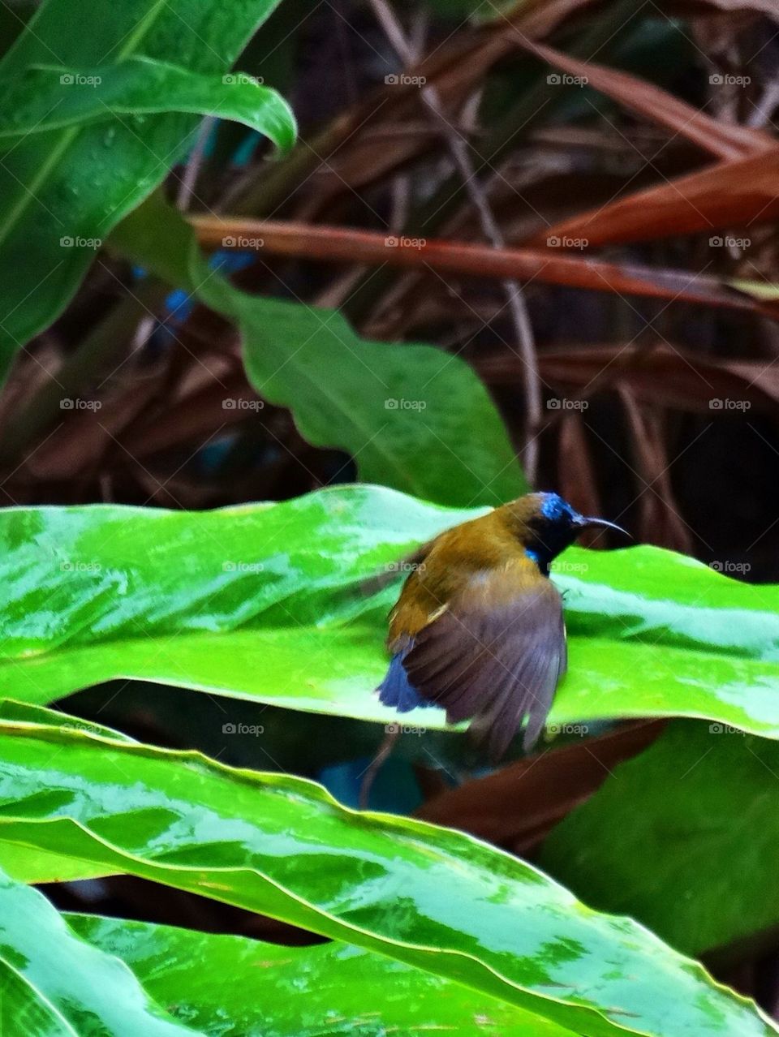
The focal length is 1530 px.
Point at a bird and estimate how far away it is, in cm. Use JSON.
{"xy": [487, 621], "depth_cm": 46.3}
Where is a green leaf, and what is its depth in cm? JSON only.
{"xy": [349, 380], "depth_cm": 58.3}
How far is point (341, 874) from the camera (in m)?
0.374
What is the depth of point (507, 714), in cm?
43.6
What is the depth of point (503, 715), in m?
0.437
